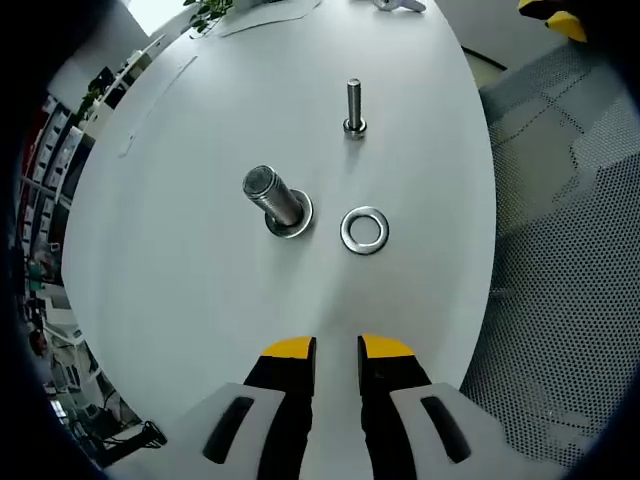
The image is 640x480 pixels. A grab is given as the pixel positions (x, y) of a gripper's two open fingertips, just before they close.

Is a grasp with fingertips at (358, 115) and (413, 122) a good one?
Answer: No

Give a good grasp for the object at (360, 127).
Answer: [[340, 109], [370, 111]]

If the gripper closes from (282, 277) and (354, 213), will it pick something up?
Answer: No

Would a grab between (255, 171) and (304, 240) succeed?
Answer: Yes

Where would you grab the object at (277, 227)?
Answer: [[271, 252], [284, 159]]

